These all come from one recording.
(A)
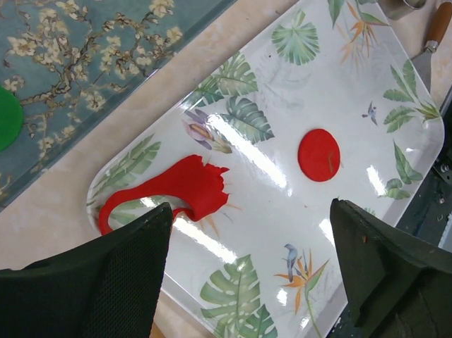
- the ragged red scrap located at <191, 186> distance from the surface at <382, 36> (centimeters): 36
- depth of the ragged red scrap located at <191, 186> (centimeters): 30
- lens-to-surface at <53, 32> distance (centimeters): 27
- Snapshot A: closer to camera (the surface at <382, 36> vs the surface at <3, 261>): surface at <3, 261>
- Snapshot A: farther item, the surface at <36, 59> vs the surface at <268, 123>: surface at <268, 123>
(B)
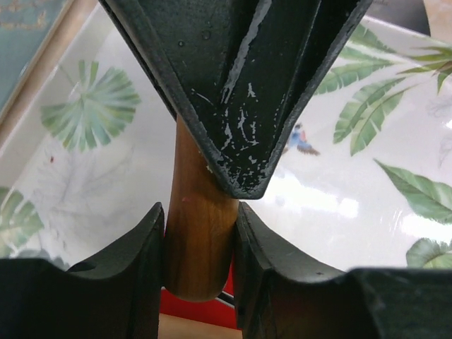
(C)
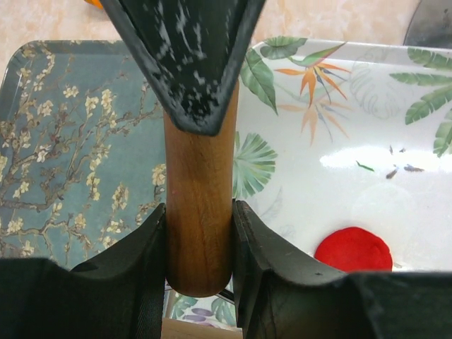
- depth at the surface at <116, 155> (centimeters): 36
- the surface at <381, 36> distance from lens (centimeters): 33
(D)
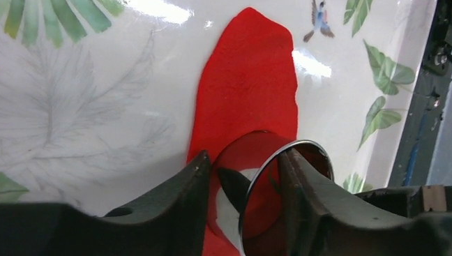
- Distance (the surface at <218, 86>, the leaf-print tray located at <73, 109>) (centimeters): 7
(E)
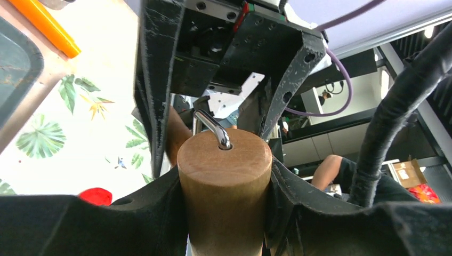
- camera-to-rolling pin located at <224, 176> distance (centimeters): 9
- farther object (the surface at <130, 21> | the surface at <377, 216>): surface at <130, 21>
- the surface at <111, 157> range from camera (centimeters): 46
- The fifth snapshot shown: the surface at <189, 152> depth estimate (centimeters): 10
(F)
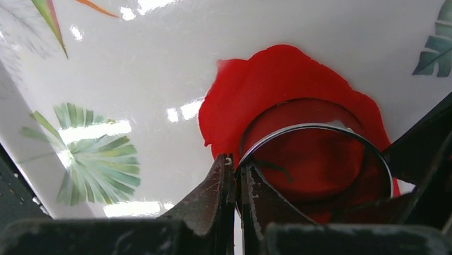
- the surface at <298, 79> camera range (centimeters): 14
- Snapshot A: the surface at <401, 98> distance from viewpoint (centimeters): 44
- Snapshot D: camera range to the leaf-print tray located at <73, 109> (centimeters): 12
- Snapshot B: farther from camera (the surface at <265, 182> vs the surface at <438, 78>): surface at <438, 78>
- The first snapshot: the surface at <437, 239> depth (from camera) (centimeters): 45
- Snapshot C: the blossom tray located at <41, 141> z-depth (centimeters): 39
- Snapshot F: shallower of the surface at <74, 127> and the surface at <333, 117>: surface at <333, 117>
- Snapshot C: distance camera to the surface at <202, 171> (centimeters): 11
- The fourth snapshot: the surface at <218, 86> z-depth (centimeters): 16
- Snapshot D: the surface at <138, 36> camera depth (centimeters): 13
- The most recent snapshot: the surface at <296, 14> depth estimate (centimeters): 13
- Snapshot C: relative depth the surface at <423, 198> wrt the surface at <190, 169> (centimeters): 18
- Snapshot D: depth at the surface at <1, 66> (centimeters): 11
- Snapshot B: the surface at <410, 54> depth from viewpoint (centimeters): 24
